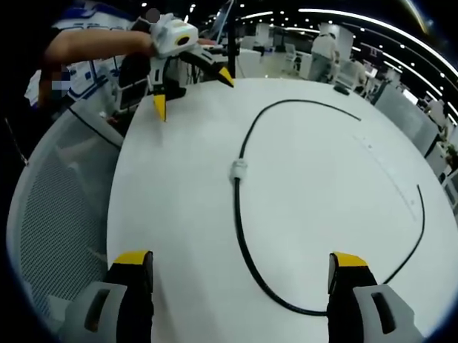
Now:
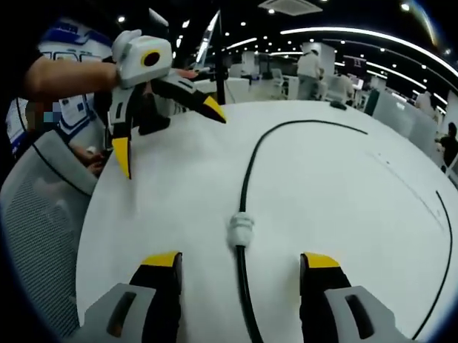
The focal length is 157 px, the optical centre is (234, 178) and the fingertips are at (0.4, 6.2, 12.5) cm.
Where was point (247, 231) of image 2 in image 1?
[242, 170]
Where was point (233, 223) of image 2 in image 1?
[233, 165]
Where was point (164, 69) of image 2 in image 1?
[191, 45]
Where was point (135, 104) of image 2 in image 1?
[166, 71]
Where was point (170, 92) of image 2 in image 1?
[195, 61]
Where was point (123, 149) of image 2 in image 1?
[162, 102]
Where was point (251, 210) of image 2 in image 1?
[246, 160]
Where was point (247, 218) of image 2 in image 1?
[243, 162]
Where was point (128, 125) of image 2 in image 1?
[164, 86]
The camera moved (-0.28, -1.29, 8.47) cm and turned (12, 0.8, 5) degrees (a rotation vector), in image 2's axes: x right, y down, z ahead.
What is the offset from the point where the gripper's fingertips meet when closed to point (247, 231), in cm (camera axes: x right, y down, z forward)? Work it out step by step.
Same point in image 1: (242, 170)
Lens distortion: small
Corrected for the turn = (242, 170) rotated by (-12, -0.8, -5) degrees = (241, 202)
Parallax in y = 202 - 231 = -29 px
Pixels from centre = 202 - 178 = 24 px
Depth = (focal length × move down - pixels from centre × move ahead) / parallax = (157 × (-1.29) - 24 × 8.47) / (-29) = (-202.53 - 203.28) / (-29) = -405.81 / (-29) = 14.0 cm
Right of the camera ≈ 1.2 cm
Down from the camera ≈ 4.9 cm
From the fingertips = (right, down, depth) - fingertips = (1.2, 4.9, 14.0) - (0.4, 6.2, 12.5) = (0.8, -1.3, 1.5) cm
Between the fingers? maybe
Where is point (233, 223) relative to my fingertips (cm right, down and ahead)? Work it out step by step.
Same point in image 1: (233, 165)
Lens distortion: small
Corrected for the turn = (233, 165) rotated by (-12, -0.8, -5) degrees = (231, 198)
Parallax in y = 198 - 223 = -25 px
Pixels from centre = 198 - 178 = 20 px
Depth = (focal length × move down - pixels from centre × move ahead) / parallax = (157 × (-1.29) - 20 × 8.47) / (-25) = (-202.53 - 169.4) / (-25) = -371.93 / (-25) = 14.9 cm
Right of the camera = (x - centre x) × depth / focal length = (233 - 234) × 14.9 / 157 = -0.1 cm
Down from the camera = (y - centre y) × depth / focal length = (223 - 178) × 14.9 / 157 = 4.3 cm
From the fingertips = (right, down, depth) - fingertips = (-0.1, 4.3, 14.9) - (0.4, 6.2, 12.5) = (-0.5, -1.9, 2.4) cm
Between the fingers? no
